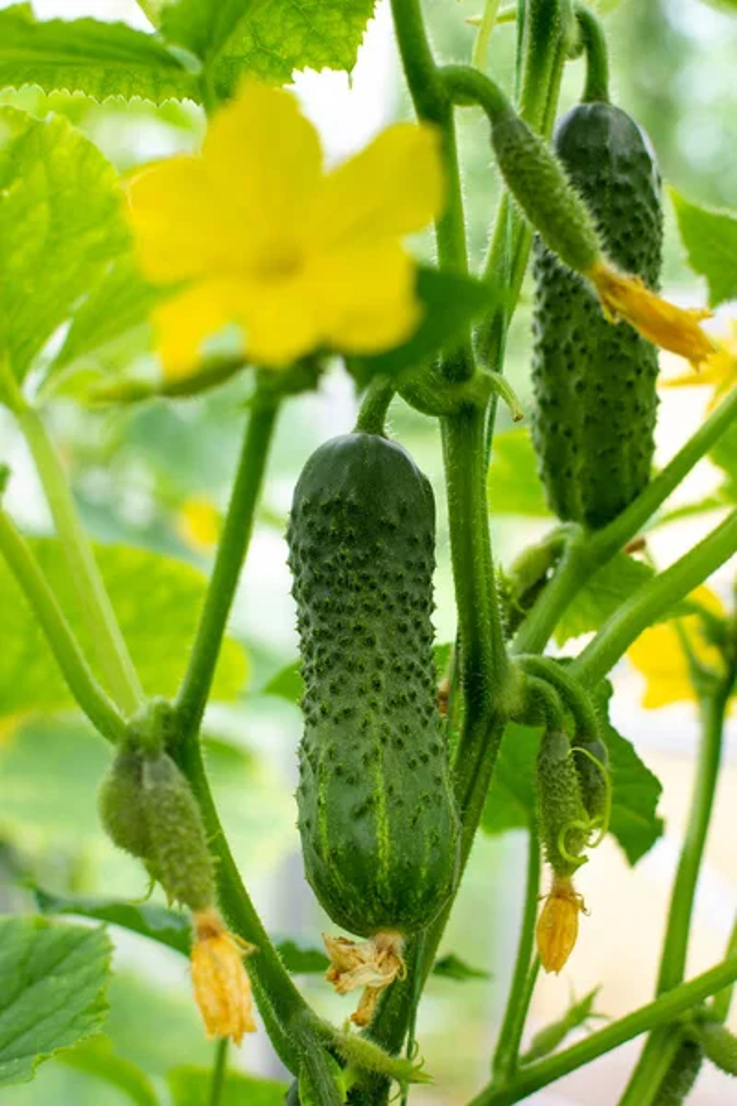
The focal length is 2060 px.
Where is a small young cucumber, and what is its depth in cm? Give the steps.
Location: (369, 692)
Endpoints: (354, 434), (384, 928)
Size in pixels = sqrt((384 - 354)^2 + (928 - 434)^2) = 495 px
Physical size ≈ 11.0 cm
Distance from the camera = focal length * physical size / size in pixels = 2060 * 11.0 / 495 = 45.8 cm
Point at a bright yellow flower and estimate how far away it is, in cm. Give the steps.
Location: (284, 235)
Endpoints: (140, 257), (439, 209)
Size in pixels = sqrt((439 - 140)^2 + (257 - 209)^2) = 303 px
Physical size ≈ 4.9 cm
Distance from the camera = focal length * physical size / size in pixels = 2060 * 4.9 / 303 = 33.3 cm
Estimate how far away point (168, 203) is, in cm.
33.7
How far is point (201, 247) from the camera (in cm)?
33.6
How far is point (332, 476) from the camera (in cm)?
46.8
